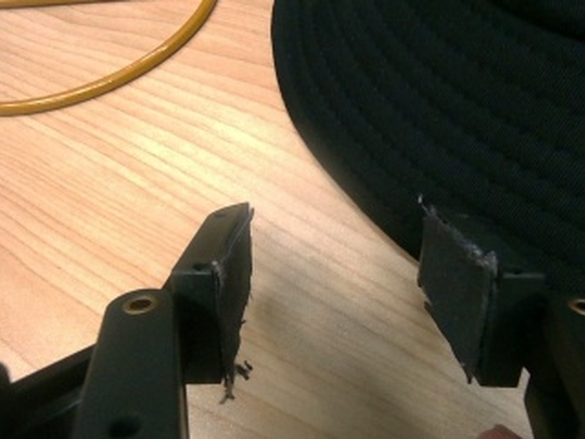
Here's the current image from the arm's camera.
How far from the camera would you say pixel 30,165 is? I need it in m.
0.149 m
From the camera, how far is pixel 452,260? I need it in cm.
7.9 cm
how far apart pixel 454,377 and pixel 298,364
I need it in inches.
1.5 in
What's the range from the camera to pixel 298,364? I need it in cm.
10.4 cm
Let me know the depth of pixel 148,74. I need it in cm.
17.0 cm
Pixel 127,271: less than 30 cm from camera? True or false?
true
